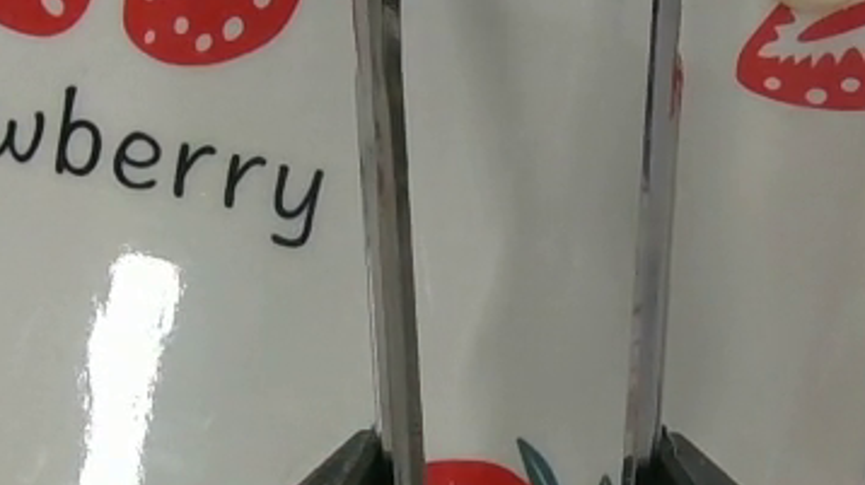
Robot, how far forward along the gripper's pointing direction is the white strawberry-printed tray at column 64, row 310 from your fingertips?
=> Around 4.3 cm forward.
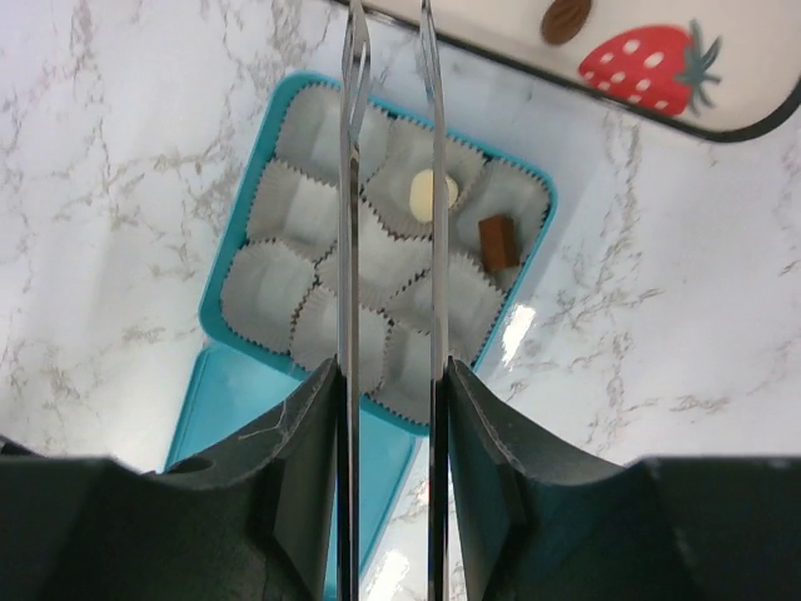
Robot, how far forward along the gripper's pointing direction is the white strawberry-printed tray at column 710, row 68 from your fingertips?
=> Around 22.6 cm forward.
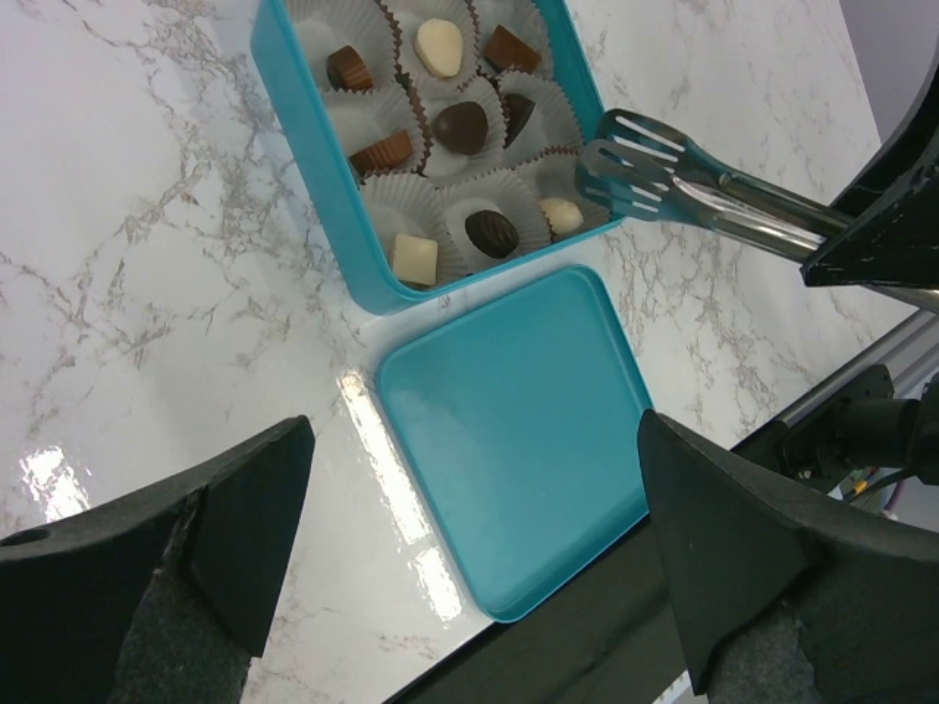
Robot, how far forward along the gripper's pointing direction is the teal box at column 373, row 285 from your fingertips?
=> Around 14.0 cm forward.
